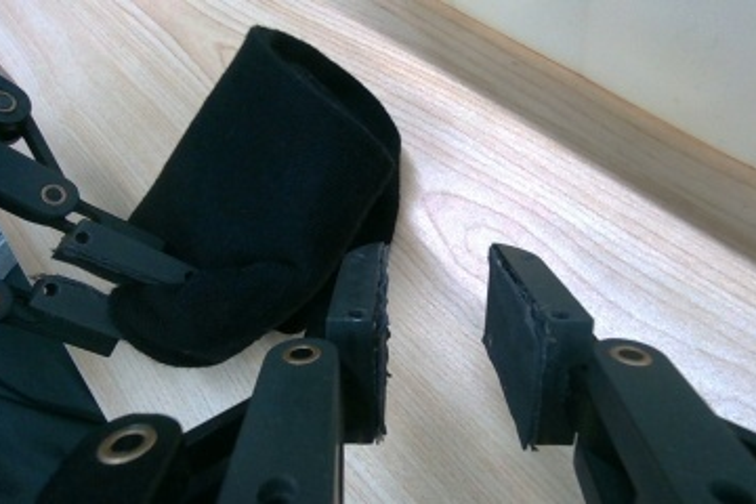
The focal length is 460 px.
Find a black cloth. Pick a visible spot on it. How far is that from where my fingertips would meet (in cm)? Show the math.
Where the fingertips would meet: pixel (434, 278), depth ≈ 11.2 cm
Black cloth: pixel (274, 194), depth ≈ 11.7 cm
Forward = object depth − fingertip depth = 11.7 − 11.2 = 0.5 cm
Right of the fingertips ≈ -4.1 cm
Down from the fingertips ≈ -2.1 cm
Distance = √(forward² + right² + down²) = √(0.5² + (-4.1)² + (-2.1)²) = 4.6 cm
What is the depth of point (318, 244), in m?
0.117
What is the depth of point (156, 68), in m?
0.213
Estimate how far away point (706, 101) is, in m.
0.120
